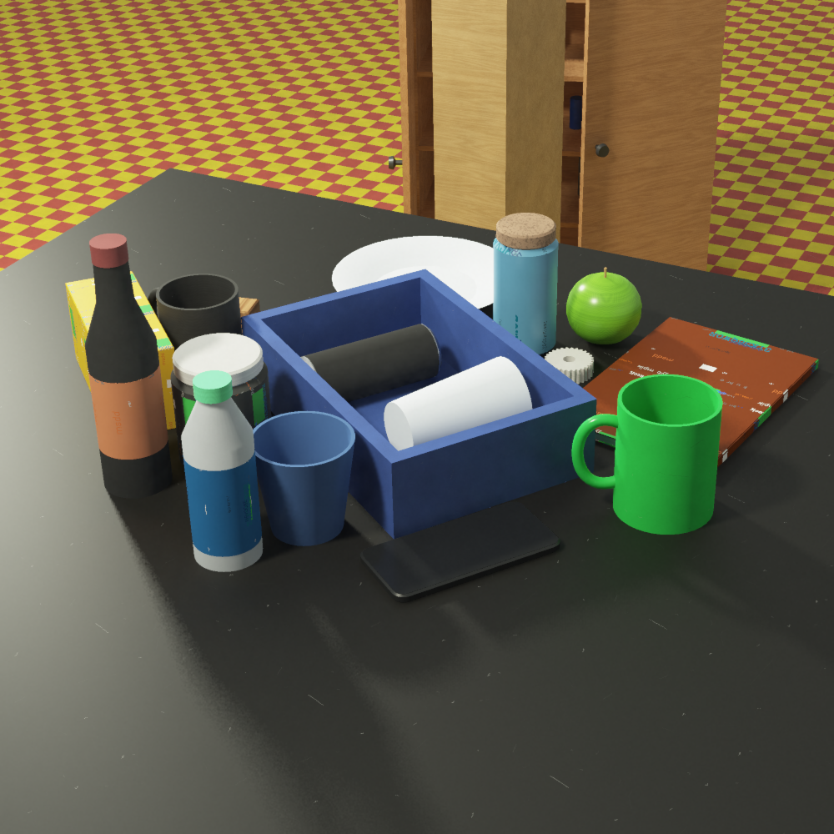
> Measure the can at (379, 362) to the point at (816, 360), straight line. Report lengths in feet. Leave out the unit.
1.4
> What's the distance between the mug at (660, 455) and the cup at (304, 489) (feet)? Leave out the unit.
0.9
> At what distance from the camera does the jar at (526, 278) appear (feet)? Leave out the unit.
5.2
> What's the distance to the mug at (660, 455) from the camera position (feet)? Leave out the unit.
4.4
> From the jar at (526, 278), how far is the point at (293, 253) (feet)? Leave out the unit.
1.2
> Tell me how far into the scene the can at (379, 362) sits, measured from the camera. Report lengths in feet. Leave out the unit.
5.1
